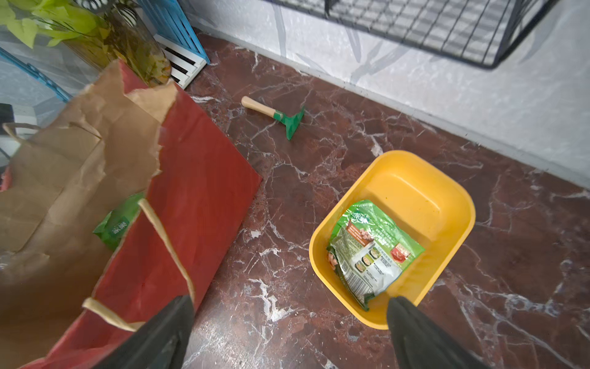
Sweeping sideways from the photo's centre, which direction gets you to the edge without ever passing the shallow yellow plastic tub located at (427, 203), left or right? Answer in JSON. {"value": "left"}
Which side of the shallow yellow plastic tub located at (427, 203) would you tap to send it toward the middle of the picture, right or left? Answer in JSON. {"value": "right"}
